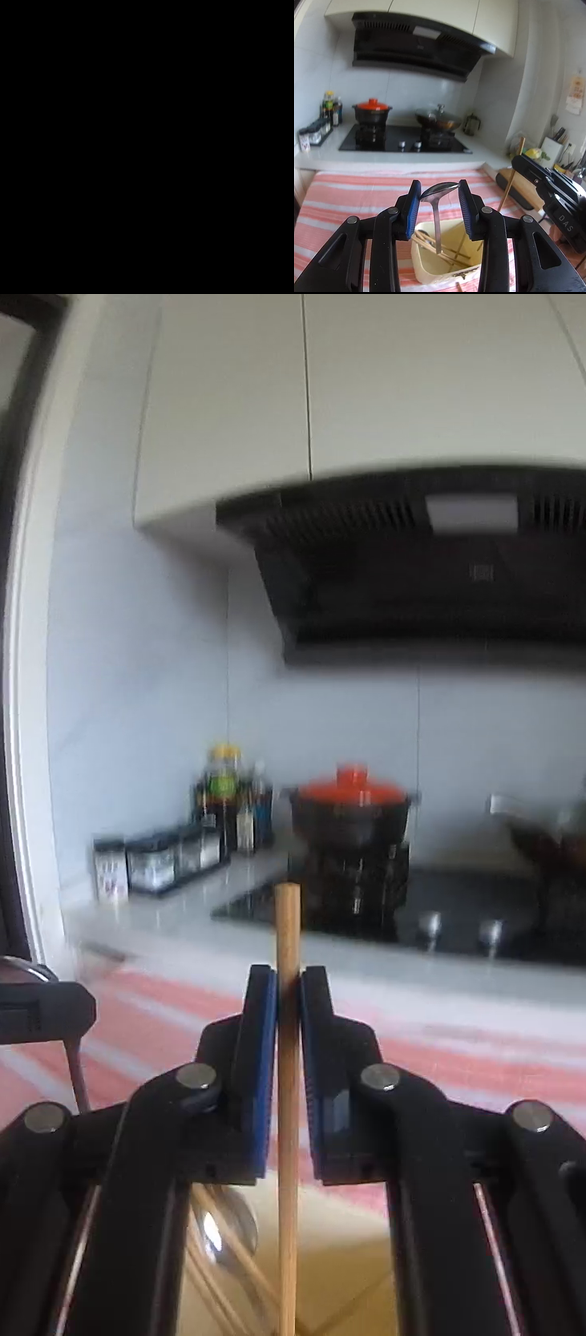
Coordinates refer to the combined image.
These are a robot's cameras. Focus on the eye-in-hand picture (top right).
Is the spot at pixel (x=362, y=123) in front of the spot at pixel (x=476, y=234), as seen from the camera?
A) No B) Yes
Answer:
A) No
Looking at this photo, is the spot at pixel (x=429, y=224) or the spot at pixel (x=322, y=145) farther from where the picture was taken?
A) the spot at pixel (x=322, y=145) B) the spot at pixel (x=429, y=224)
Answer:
A) the spot at pixel (x=322, y=145)
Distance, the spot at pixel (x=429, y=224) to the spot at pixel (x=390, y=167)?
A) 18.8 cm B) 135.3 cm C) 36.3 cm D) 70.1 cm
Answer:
C) 36.3 cm
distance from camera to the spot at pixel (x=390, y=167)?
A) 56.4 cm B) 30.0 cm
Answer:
A) 56.4 cm
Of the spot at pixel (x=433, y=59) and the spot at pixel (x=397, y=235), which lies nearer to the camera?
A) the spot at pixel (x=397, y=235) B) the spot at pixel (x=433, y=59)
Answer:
A) the spot at pixel (x=397, y=235)
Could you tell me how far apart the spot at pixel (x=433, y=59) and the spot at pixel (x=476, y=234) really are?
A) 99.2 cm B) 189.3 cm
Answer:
A) 99.2 cm
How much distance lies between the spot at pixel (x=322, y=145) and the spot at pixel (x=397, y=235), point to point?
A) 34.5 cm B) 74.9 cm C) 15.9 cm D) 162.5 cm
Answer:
B) 74.9 cm
